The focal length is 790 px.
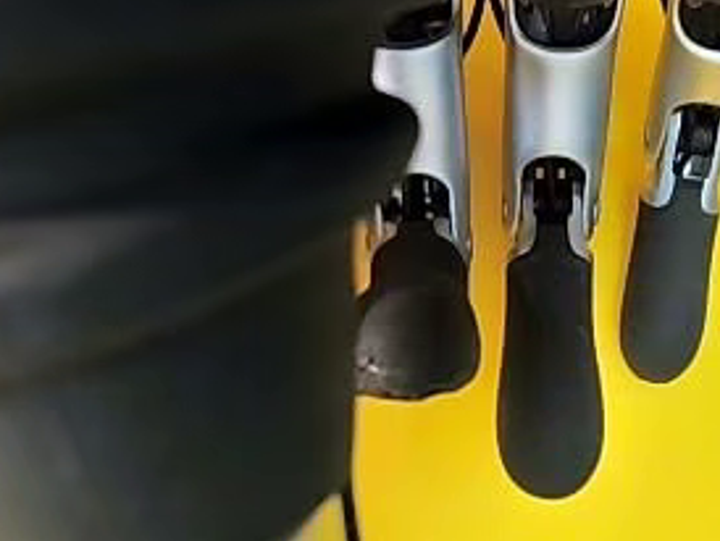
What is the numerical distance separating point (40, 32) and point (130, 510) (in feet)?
0.104

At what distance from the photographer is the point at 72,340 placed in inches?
2.00

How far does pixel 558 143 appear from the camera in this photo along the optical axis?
12.4 cm

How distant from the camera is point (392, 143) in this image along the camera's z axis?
0.059 meters

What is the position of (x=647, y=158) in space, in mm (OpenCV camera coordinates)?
(50, -19, 130)

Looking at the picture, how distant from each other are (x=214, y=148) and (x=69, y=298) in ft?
0.040

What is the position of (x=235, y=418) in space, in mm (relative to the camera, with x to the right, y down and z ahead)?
(-8, 10, 58)

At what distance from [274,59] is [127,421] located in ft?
0.083

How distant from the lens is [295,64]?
0.171 ft

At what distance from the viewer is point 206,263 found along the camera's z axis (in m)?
0.051

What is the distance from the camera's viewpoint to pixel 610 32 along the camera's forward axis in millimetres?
115

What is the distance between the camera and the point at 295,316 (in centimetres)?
5.8

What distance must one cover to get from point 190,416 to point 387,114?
0.025 metres

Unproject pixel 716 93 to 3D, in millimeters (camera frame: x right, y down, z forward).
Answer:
(55, -27, 114)

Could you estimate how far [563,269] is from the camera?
0.429ft

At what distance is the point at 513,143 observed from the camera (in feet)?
0.419
